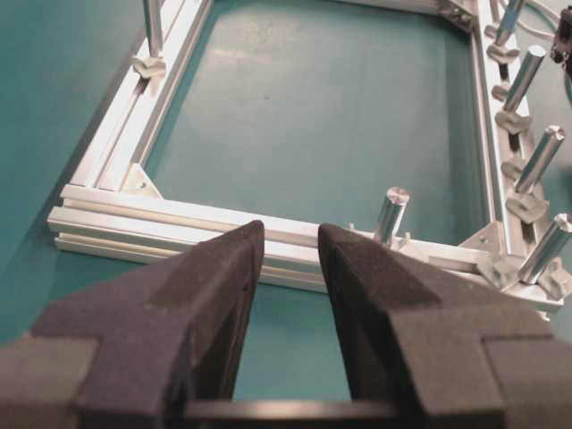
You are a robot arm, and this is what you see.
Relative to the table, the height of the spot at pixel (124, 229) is 0.028 m.
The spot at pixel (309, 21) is 0.000 m above the table.
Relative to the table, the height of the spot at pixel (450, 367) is 0.247 m.
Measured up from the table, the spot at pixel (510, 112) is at 0.033 m.
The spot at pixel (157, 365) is 0.245 m above the table.
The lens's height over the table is 0.301 m.
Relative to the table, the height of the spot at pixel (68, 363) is 0.244 m.
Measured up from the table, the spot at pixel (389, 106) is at 0.000 m.
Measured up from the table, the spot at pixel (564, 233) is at 0.079 m.
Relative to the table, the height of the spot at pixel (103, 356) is 0.244 m.
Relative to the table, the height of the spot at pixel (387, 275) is 0.232 m.
